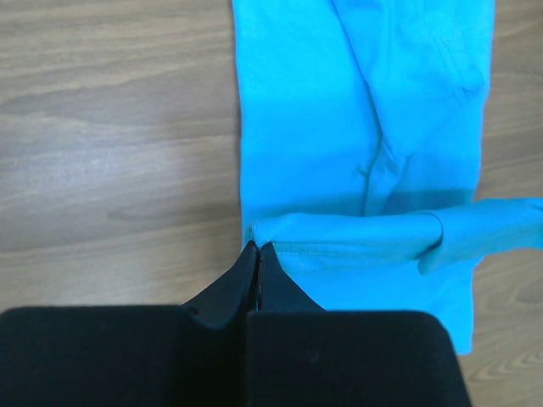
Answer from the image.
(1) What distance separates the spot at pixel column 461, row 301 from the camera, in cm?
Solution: 27.5 cm
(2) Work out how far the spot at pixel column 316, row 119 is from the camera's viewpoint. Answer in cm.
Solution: 22.6 cm
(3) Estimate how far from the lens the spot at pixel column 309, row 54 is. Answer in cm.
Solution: 22.1 cm
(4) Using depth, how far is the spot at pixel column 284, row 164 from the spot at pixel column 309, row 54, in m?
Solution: 0.075 m
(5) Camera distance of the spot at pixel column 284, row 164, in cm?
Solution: 22.7 cm
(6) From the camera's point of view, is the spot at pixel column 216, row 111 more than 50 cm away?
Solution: no
